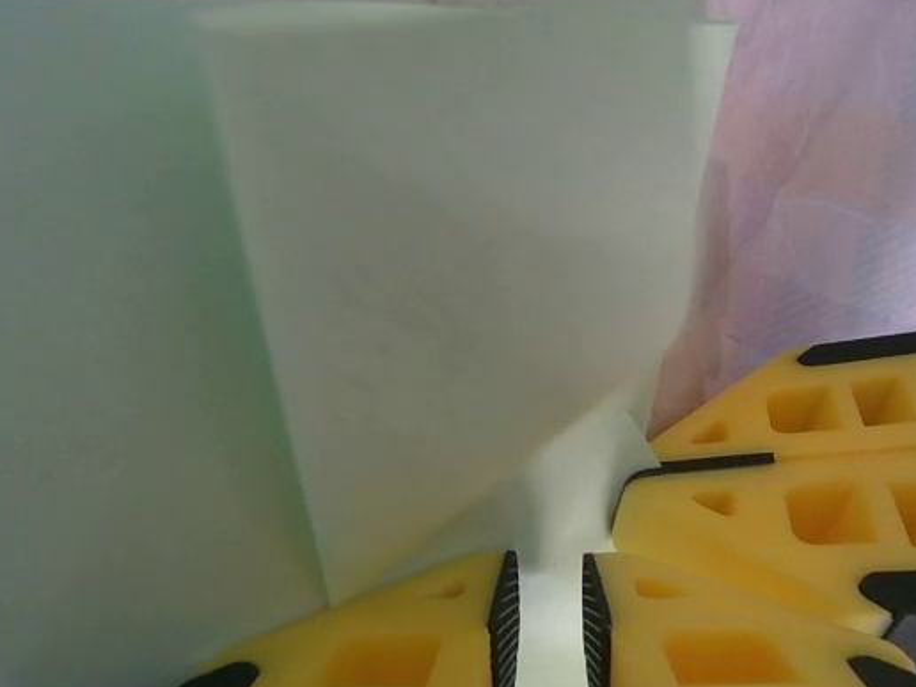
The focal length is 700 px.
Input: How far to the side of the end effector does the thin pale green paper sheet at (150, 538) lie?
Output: 3.3 cm left
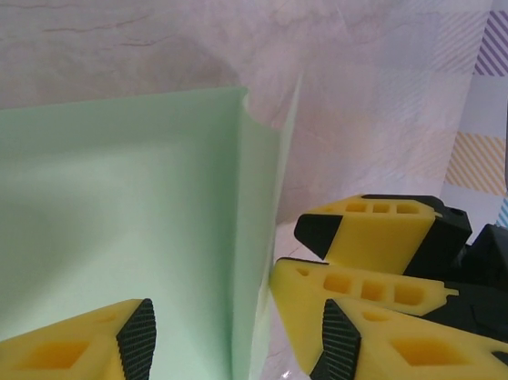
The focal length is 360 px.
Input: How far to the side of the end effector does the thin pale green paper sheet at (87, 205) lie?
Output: 4.2 cm left
